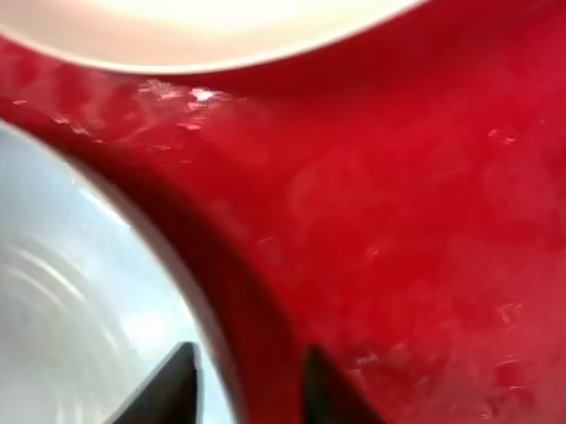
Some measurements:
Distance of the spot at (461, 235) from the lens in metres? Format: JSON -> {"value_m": 0.092}
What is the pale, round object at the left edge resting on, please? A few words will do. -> On a shiny red surface
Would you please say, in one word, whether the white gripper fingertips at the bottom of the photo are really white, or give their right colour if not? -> Black
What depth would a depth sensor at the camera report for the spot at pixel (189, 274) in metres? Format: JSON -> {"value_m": 0.108}
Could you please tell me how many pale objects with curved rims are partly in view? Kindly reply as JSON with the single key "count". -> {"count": 2}
